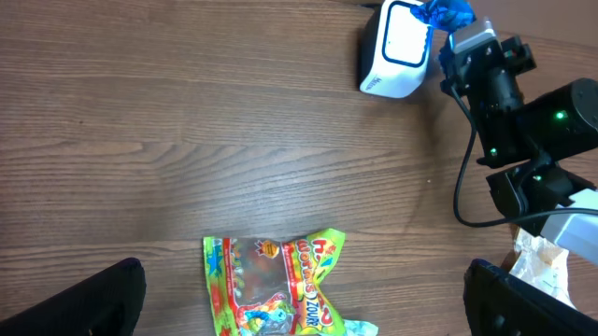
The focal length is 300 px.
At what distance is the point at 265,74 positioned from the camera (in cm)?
44.7

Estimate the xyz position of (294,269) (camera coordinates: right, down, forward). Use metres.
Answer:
(-0.008, 0.122, 0.367)

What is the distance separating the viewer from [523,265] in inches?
20.03

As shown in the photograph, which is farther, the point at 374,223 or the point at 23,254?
the point at 374,223

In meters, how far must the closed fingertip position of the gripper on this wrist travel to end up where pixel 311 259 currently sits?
0.296

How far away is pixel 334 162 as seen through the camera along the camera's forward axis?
0.453 metres

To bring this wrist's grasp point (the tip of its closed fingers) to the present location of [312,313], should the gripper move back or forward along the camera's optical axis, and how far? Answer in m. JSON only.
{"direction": "forward", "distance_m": 0.268}

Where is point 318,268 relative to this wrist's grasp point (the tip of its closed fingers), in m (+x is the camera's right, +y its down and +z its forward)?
(0.023, 0.092, 0.289)

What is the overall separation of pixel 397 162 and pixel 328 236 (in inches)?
7.00

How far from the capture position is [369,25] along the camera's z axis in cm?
47.2

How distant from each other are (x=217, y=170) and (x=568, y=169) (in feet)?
2.199

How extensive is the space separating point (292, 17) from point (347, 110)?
17.1 centimetres

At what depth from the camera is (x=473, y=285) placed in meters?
0.086

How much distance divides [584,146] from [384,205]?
240mm

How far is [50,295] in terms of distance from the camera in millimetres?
330

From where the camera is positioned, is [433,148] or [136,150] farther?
[433,148]

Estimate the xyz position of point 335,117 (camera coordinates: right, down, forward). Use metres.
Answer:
(0.054, -0.080, 0.467)

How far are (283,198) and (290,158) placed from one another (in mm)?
58

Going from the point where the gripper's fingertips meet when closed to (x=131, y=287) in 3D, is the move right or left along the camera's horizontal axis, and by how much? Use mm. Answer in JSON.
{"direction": "left", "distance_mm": 48}

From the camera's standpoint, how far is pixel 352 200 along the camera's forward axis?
0.451 m

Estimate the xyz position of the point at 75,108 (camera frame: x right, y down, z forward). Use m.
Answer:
(-0.278, -0.074, 0.369)

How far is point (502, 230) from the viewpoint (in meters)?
0.520

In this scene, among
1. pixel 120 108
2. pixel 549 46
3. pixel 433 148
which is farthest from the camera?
pixel 549 46

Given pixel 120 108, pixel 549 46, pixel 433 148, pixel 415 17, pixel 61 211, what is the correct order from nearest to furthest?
pixel 61 211
pixel 120 108
pixel 415 17
pixel 433 148
pixel 549 46

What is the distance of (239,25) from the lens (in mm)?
450

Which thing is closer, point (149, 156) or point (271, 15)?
point (149, 156)

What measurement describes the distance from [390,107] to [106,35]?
42.2cm
